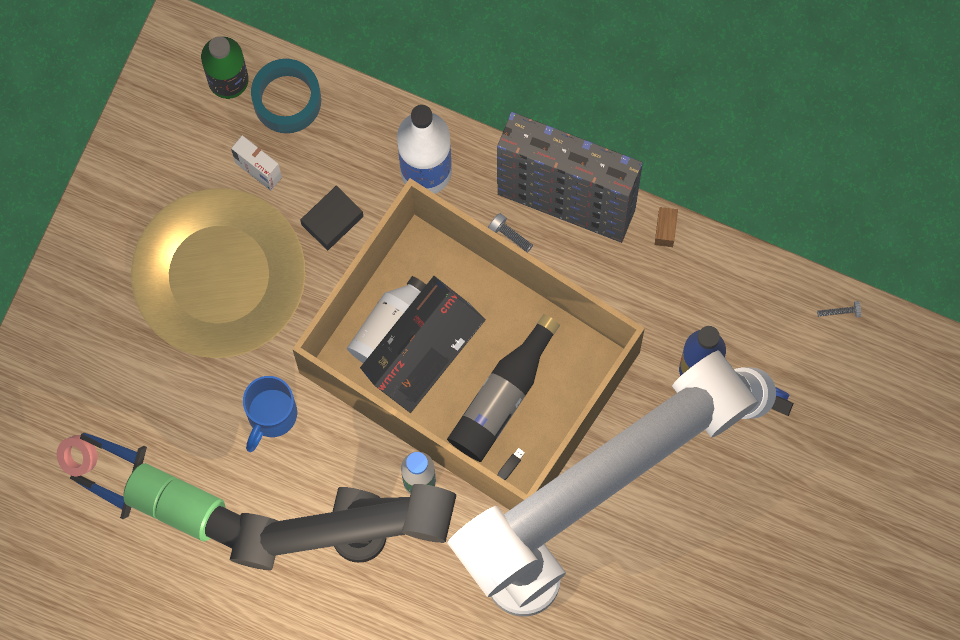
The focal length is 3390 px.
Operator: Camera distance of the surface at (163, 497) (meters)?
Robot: Around 4.69 metres.
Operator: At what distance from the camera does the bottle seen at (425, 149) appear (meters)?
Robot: Around 4.81 metres.
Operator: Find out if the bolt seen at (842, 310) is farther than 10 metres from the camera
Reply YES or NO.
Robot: NO.
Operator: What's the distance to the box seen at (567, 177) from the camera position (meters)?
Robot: Around 4.76 metres.
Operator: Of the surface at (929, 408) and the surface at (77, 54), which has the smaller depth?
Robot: The surface at (929, 408).
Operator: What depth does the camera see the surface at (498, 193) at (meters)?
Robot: Around 5.01 metres.
